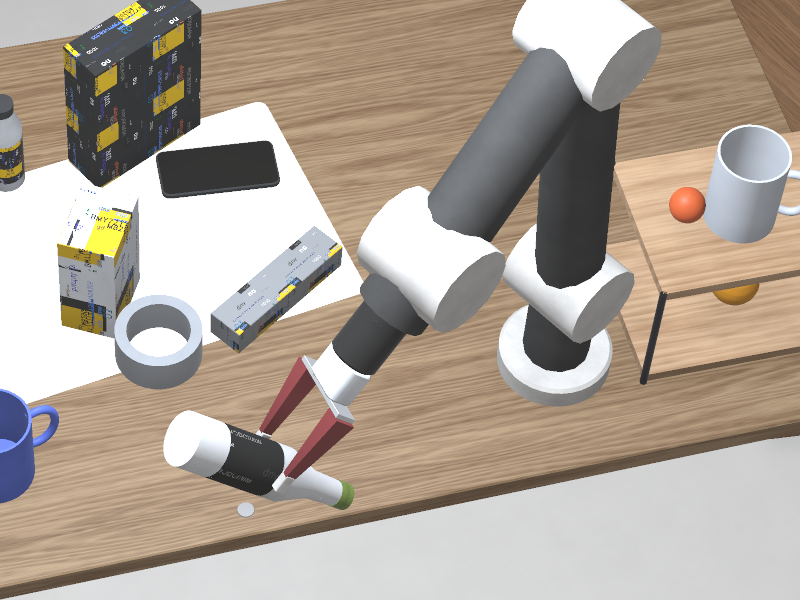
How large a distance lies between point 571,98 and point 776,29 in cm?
171.1

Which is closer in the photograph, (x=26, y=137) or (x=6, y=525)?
(x=6, y=525)

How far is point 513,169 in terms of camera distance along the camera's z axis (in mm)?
2886

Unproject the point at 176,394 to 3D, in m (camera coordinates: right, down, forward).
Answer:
(-0.264, 0.111, 3.375)

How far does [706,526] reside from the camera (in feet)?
13.765

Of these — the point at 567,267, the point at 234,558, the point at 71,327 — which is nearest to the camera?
the point at 567,267

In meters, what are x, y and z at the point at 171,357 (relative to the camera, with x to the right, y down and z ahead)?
(-0.267, 0.067, 3.348)

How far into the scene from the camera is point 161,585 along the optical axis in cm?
407.9

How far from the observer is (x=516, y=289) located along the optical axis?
3304mm

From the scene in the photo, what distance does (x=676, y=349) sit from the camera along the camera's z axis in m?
3.444

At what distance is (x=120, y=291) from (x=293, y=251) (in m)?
0.225

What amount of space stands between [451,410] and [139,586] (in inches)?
33.82

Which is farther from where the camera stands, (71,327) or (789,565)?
(789,565)

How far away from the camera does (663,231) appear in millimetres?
3340

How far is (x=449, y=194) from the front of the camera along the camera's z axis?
289.2 centimetres

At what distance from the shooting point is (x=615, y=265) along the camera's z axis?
3.263 meters

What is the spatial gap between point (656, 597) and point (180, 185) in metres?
1.030
